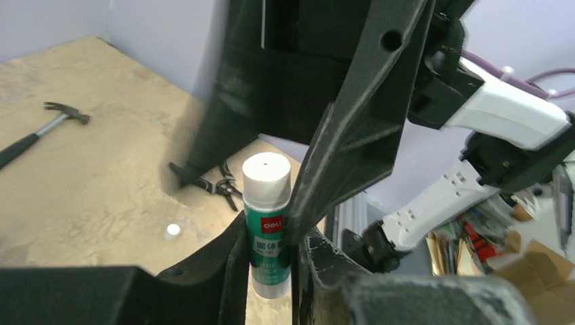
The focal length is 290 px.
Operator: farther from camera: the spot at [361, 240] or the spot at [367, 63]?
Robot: The spot at [361, 240] is further away.
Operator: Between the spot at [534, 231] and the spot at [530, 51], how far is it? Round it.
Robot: Roughly 131 cm.
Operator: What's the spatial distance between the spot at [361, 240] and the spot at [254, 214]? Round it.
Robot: Around 62 cm.
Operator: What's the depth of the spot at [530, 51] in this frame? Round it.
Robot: The spot at [530, 51] sits about 59 cm away.
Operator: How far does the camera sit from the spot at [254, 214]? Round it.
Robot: The camera is 11 cm from the spot at [254, 214].
